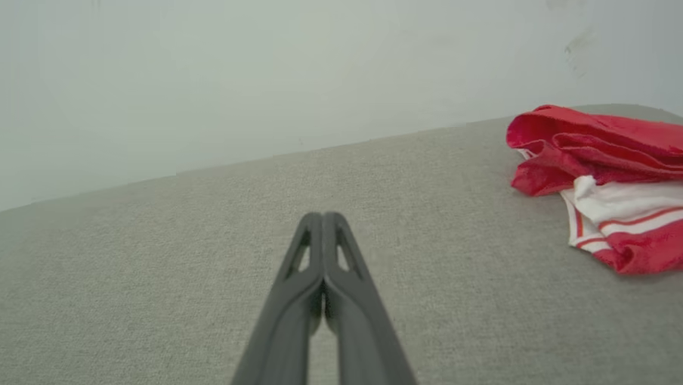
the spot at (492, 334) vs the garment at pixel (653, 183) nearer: The spot at (492, 334).
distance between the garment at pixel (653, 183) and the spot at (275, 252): 0.281 meters.
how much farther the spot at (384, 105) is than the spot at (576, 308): 0.448 meters.
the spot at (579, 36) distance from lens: 0.599 meters.
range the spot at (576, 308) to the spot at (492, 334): 0.052 meters.
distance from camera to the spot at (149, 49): 0.630 meters.
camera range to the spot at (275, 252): 0.304 meters.
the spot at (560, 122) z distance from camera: 0.293 meters.
